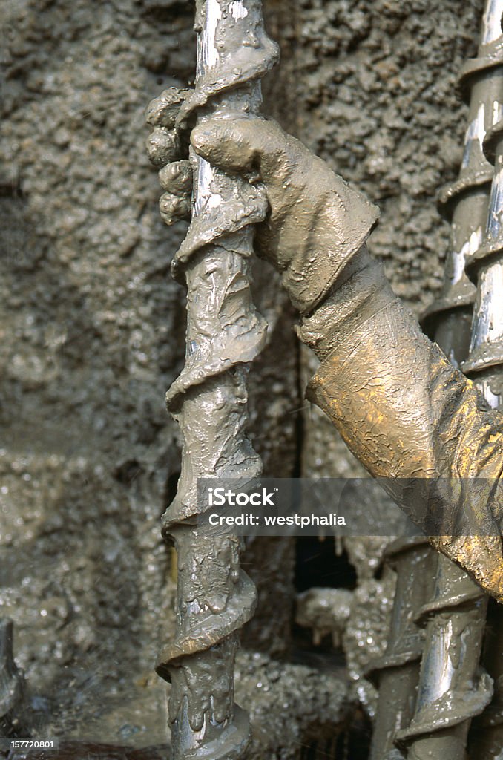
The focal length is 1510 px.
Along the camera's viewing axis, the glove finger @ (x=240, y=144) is 1.04m out.
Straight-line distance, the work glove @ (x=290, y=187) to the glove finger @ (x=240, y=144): 0.05m.
